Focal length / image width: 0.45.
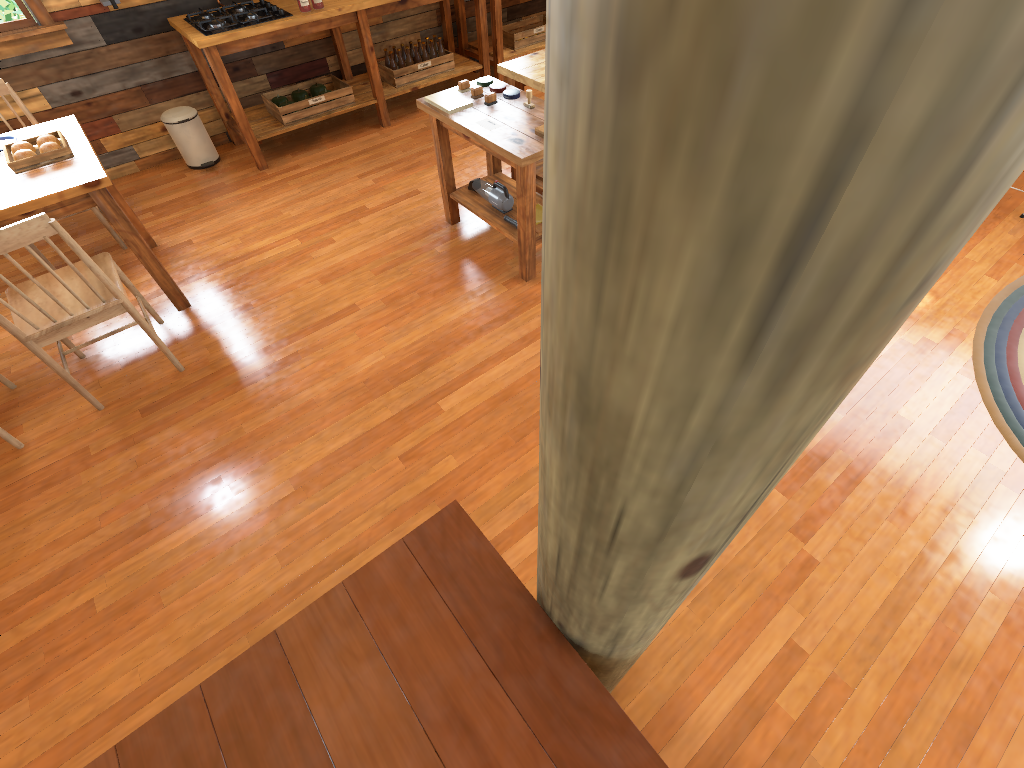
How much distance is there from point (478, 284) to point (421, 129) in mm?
2112

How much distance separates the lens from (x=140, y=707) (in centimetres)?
152.7

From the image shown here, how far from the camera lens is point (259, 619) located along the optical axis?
1.678m

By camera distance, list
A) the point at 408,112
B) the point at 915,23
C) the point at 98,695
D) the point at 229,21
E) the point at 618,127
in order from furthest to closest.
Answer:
the point at 408,112
the point at 229,21
the point at 98,695
the point at 618,127
the point at 915,23

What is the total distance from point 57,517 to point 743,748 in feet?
8.582

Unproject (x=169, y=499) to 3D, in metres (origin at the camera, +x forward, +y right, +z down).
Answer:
(1.981, -1.403, 0.473)

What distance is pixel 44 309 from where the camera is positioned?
206.3 cm

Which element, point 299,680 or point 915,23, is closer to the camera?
point 915,23

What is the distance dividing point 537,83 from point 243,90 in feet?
9.039

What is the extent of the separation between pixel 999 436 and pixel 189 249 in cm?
437.2

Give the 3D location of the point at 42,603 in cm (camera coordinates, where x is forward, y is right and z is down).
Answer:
(173.9, -168.8, 78.9)

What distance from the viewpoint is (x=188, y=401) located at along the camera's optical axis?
2.302m

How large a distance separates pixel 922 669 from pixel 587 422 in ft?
6.273

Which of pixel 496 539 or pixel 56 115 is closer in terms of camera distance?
pixel 496 539

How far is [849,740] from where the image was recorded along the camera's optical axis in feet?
4.627

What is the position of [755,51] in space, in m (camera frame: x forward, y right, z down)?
(0.146, 0.074, -0.101)

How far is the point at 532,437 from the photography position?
82.87 inches

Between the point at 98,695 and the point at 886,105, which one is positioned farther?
the point at 98,695

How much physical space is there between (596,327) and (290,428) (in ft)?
7.192

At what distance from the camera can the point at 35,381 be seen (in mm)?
2420

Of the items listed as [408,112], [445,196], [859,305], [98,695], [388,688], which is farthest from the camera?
[408,112]

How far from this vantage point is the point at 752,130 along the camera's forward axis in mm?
161

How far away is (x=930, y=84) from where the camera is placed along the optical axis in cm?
14.2
